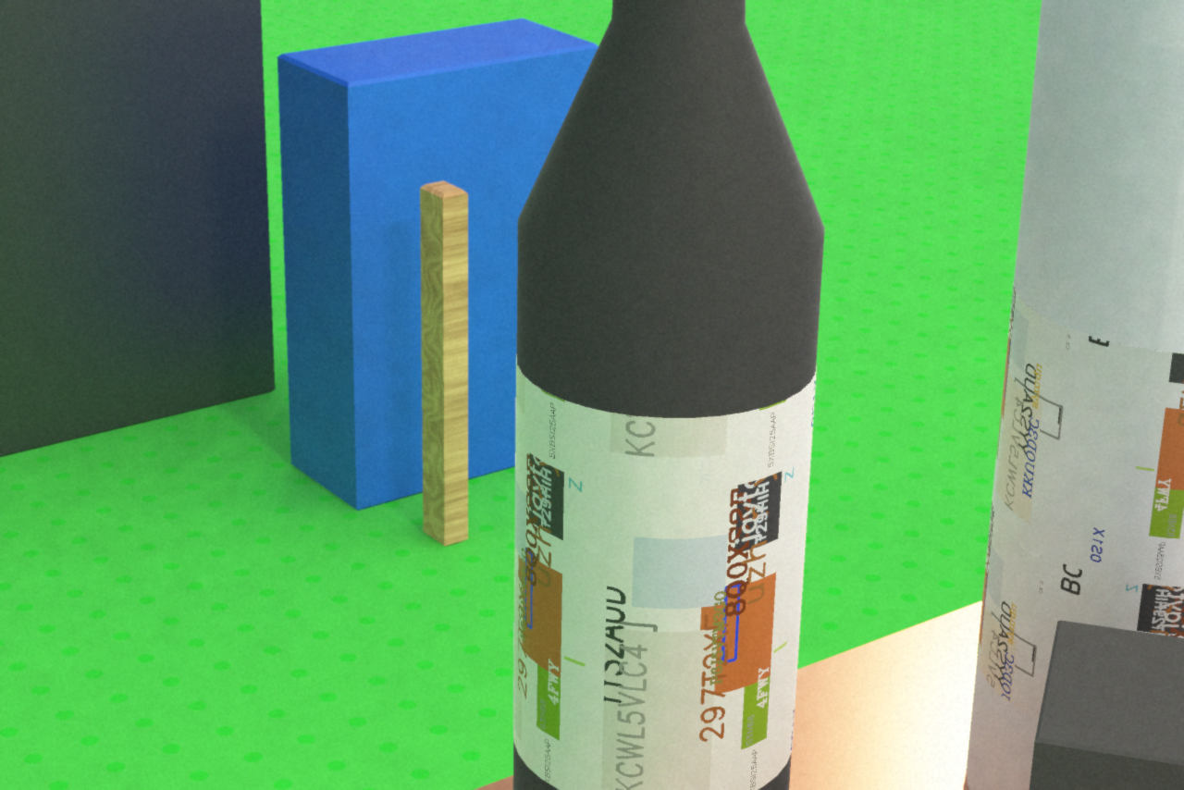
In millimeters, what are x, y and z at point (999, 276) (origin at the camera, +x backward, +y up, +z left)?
(-3287, 173, -592)

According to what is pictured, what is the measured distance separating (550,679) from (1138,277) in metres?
0.180

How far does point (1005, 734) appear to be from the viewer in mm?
639

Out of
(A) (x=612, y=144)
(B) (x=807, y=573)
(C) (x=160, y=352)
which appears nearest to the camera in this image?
(A) (x=612, y=144)

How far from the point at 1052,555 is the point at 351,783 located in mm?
1472

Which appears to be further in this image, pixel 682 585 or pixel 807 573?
pixel 807 573

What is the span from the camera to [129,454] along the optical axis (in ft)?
8.688

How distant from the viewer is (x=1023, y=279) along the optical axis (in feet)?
1.977

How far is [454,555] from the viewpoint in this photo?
2426 millimetres

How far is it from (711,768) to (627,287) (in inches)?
5.24

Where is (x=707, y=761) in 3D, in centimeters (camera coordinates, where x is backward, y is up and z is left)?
(-57.8, -9.4, -2.9)

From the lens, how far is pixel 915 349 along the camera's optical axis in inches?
118.58

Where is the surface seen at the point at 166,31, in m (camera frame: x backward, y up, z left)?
(-2.578, 0.414, 0.486)

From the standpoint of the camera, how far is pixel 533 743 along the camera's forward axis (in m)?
0.594

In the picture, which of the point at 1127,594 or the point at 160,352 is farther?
the point at 160,352

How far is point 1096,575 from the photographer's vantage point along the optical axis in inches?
23.66

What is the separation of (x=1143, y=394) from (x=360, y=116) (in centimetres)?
183.5

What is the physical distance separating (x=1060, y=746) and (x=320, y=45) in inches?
160.11

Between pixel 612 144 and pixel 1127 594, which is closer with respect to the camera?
pixel 612 144

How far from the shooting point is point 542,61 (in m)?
2.466

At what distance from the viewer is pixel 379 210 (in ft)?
7.882

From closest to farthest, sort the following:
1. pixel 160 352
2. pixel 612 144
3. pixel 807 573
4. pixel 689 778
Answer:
pixel 612 144 < pixel 689 778 < pixel 807 573 < pixel 160 352

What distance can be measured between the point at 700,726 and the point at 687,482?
69 mm
